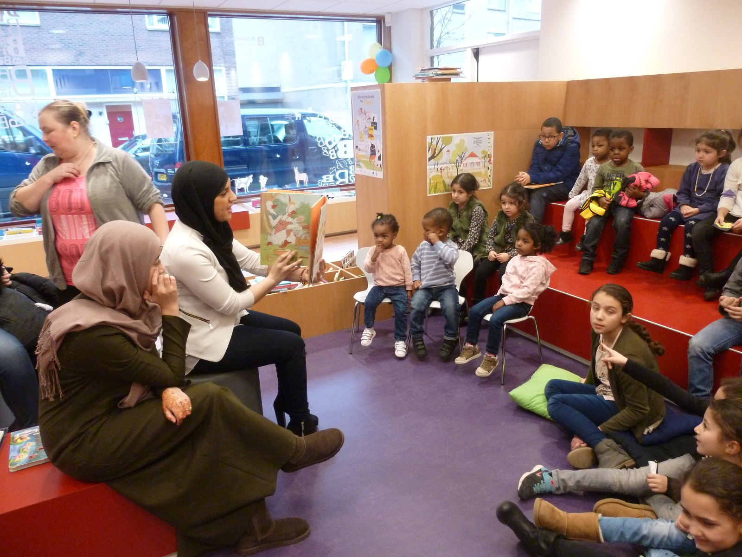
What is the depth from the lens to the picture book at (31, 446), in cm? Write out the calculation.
Edges: (8, 467), (47, 455)
Real size across the view ≈ 16.0 cm
Apparent size = √((47 − 8)² + (467 − 455)²) = 41 px
Focal length ≈ 550 px
Distance from the camera = focal length × real size / apparent size = 550 × 16.0 / 41 = 214.6 cm
